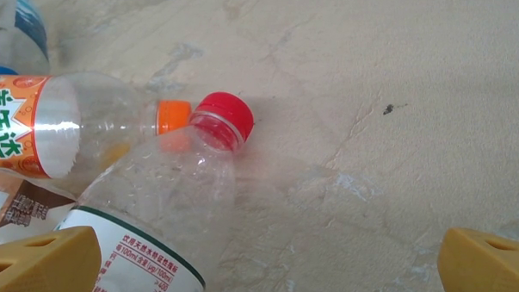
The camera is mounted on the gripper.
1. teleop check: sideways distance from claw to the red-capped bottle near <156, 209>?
Left: 41 mm.
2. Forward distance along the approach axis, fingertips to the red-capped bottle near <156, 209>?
27 mm.
